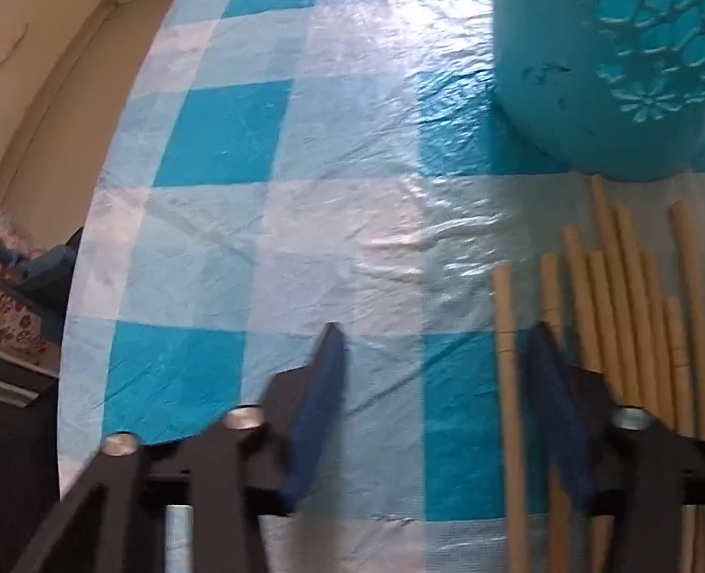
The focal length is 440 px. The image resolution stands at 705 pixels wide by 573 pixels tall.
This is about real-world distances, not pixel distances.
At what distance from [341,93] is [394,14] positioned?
0.059 m

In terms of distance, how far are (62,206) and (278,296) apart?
89.5 cm

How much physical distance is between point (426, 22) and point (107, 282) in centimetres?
18.3

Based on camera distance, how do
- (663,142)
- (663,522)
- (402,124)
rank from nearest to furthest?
(663,522) → (663,142) → (402,124)

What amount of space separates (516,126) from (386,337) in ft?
0.301

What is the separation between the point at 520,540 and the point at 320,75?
189 millimetres

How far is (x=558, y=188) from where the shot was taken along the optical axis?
0.138 m

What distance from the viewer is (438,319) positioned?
13.0 centimetres

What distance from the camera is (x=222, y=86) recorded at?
0.602 feet

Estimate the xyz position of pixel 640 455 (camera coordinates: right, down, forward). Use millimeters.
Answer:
(49, 33, 62)

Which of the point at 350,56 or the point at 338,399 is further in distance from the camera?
the point at 350,56

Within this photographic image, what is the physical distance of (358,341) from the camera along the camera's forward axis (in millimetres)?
133

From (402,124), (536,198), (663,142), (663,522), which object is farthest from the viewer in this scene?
(402,124)

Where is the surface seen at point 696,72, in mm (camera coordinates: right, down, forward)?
(87, -53, 77)

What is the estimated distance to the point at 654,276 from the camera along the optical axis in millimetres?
117

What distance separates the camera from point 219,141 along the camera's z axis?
0.562 feet

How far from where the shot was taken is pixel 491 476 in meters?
0.110

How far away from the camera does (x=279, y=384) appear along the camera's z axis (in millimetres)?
98

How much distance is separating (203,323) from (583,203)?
13.7cm

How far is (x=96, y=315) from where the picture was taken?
151 millimetres

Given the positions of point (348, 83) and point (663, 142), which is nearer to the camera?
point (663, 142)

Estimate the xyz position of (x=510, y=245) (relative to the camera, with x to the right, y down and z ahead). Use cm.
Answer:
(5.1, -1.3, 13.4)
